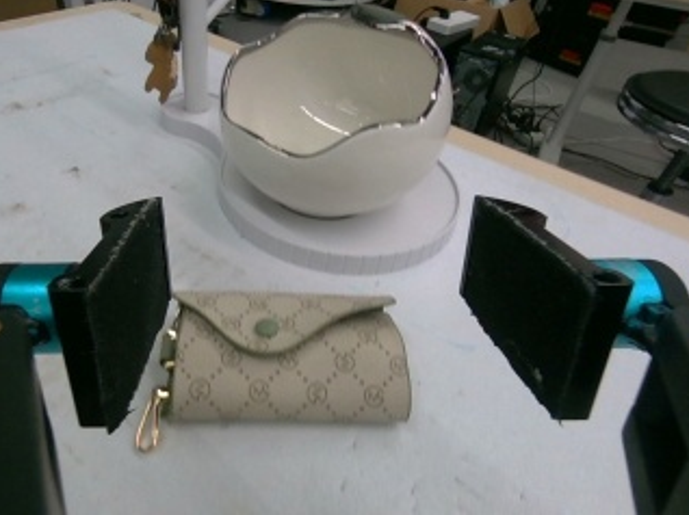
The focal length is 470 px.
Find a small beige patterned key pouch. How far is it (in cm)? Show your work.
Location: (291, 360)
Edge pixels: (170, 370), (403, 344)
Size in the image = √((403 - 170)² + (370 - 344)²) = 234 px
Physical size ≈ 10.1 cm
Depth = focal length × physical size / size in the image = 470 × 10.1 / 234 = 20.3 cm
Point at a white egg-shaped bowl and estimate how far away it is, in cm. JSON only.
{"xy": [330, 115], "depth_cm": 32.5}
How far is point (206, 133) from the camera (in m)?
0.365
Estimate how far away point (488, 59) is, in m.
1.512
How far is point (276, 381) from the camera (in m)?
0.195
